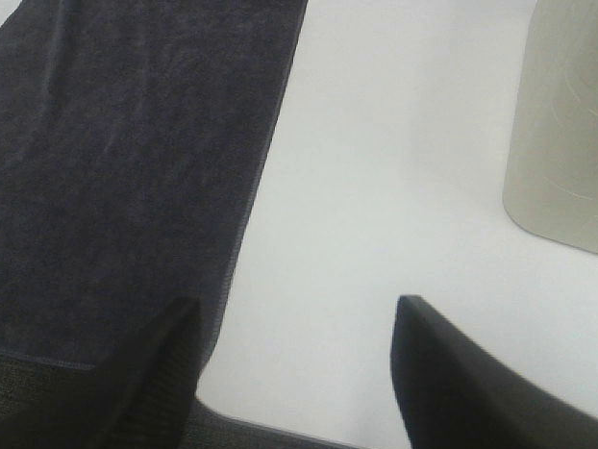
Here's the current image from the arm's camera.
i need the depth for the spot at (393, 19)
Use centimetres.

52.9cm

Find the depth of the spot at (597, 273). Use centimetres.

37.8cm

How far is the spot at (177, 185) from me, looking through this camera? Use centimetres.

40.3cm

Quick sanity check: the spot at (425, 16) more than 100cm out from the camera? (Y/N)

N

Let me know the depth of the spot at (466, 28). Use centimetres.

52.6cm

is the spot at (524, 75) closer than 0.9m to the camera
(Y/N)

Y

